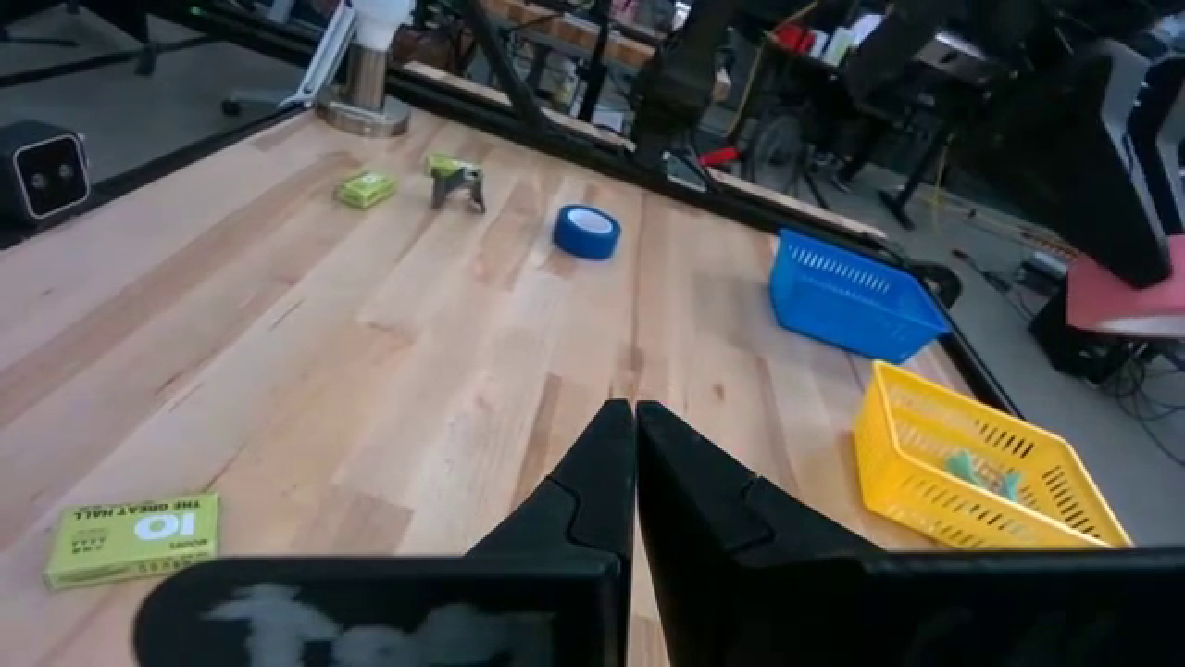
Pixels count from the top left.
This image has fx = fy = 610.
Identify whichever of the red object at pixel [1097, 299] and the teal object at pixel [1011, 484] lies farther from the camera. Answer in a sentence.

The teal object, it's more distant.

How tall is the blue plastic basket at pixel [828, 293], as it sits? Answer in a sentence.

It stands 6cm high.

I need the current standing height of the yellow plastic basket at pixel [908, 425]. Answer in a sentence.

It stands 6cm high.

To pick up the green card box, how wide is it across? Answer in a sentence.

I'd estimate 3cm.

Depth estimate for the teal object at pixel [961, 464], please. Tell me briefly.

Approximately 43cm.

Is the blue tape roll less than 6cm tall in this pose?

yes

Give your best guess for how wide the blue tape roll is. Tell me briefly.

Roughly 6cm.

